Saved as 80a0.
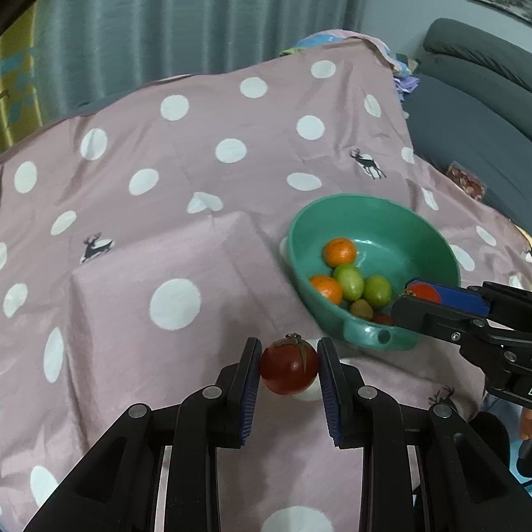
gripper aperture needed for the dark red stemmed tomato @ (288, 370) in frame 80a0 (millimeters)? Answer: It measures about 27 mm.
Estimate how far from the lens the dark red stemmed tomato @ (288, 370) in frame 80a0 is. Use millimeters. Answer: Looks like 103 mm.
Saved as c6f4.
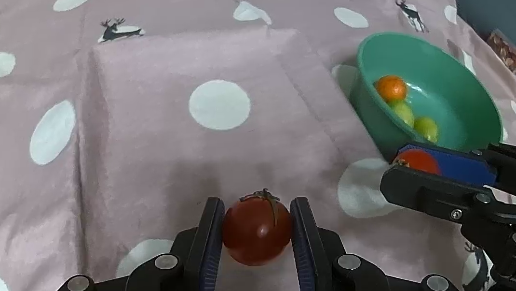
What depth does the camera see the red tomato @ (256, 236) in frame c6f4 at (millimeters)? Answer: It's roughly 102 mm from the lens.
